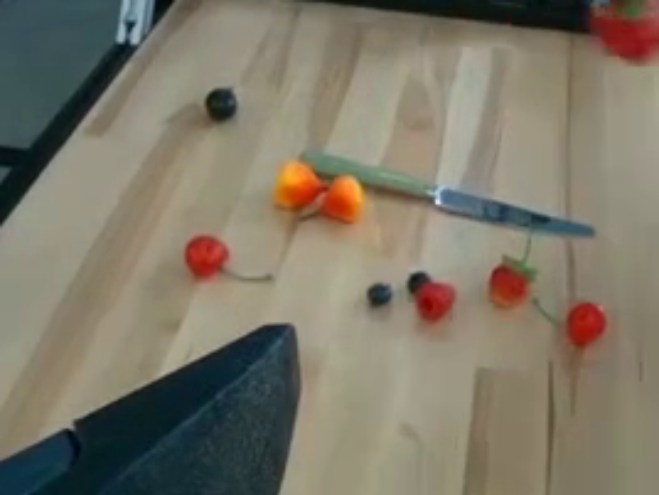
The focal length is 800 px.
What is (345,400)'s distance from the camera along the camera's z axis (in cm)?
45.7

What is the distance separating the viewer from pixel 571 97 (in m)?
0.658

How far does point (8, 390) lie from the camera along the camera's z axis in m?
0.478

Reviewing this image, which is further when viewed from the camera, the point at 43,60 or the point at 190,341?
the point at 43,60

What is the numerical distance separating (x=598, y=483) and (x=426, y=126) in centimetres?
32.4

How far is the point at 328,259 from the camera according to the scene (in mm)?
535

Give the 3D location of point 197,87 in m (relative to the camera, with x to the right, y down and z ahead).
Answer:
(-0.101, -0.129, 0.682)

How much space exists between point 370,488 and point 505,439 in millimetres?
77

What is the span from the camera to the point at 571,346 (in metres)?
0.472

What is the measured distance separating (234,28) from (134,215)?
24.8cm

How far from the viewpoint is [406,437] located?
43.7cm

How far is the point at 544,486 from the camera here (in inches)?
16.12

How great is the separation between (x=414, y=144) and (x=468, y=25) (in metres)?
0.192

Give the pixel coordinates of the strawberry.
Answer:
(640, 23)

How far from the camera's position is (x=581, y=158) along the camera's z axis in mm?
598

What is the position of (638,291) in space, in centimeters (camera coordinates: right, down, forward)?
(20.2, 3.0, 49.9)

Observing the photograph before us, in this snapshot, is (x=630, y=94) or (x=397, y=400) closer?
(x=397, y=400)

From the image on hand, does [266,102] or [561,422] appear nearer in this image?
[561,422]
